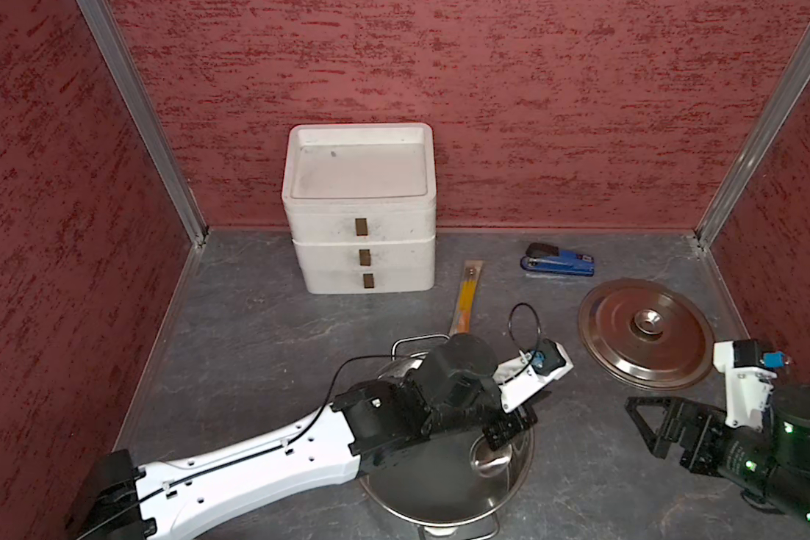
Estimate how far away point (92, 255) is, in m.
0.886
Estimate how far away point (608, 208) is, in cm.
122.1
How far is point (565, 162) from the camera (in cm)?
112.1
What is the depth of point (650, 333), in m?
1.040
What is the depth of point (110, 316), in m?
0.940
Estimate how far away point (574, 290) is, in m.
1.132
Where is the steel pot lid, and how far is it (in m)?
(647, 334), 1.038 m
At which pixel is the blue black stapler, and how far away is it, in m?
(549, 259), 1.149 m
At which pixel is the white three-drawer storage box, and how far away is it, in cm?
(359, 200), 93.1 cm
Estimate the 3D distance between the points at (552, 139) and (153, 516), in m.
0.934
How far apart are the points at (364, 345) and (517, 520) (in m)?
0.418
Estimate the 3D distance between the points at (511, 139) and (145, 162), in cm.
73.6
